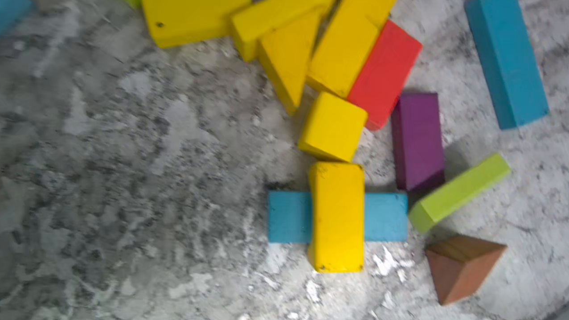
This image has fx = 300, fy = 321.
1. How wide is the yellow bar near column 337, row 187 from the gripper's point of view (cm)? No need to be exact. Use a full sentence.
The width across the yellow bar near column 337, row 187 works out to 3 cm.
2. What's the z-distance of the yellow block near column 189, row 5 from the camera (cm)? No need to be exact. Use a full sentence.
The distance between the lens and the yellow block near column 189, row 5 is 17 cm.
